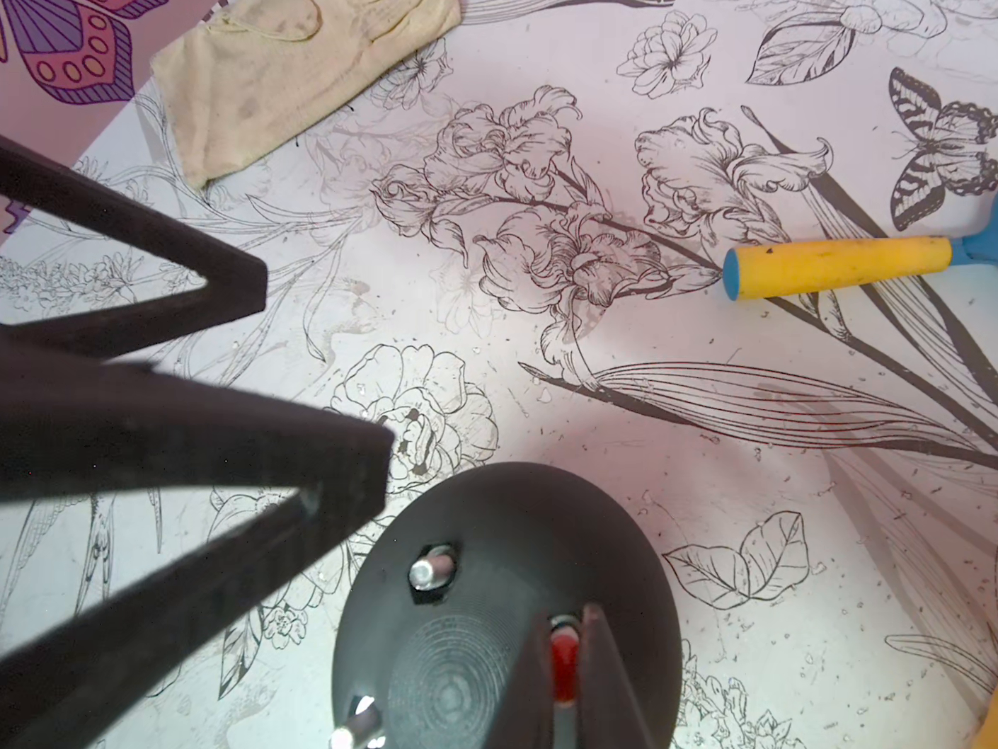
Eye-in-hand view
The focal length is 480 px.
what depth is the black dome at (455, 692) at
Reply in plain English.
Depth: 0.117 meters.
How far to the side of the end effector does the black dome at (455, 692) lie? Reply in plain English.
Should be 0.027 meters to the left.
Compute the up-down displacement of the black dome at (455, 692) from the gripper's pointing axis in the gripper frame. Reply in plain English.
Target offset 0.032 meters down.
